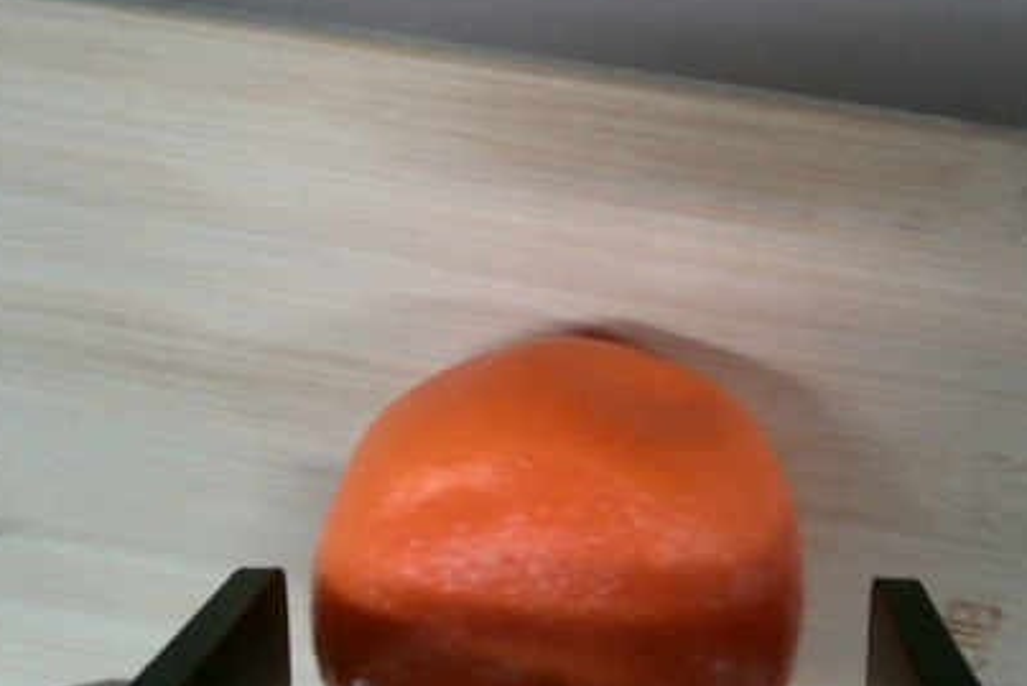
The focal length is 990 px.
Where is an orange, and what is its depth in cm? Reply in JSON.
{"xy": [559, 592], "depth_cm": 12.8}
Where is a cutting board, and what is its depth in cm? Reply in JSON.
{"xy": [143, 248], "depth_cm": 17.7}
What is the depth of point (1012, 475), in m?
0.17
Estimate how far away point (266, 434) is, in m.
0.19
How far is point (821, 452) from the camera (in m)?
0.17
